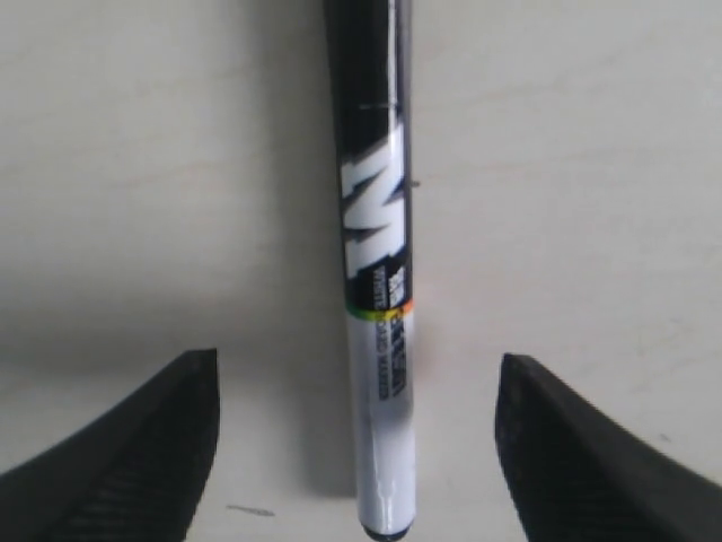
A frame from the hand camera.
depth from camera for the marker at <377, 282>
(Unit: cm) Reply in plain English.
The distance between the lens and the marker at <377, 282> is 10.0 centimeters.

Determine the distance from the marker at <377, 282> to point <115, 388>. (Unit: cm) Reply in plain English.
As the crow flies, the marker at <377, 282> to point <115, 388> is 7.0 centimeters.

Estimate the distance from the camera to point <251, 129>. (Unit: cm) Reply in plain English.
The distance between the camera and point <251, 129> comes out to 10.3 centimeters.

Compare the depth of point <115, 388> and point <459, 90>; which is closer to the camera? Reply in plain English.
Comparing point <115, 388> and point <459, 90>, the smaller distance from the camera belongs to point <459, 90>.

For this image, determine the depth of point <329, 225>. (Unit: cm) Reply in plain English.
The z-distance from the camera to point <329, 225> is 11.1 centimeters.

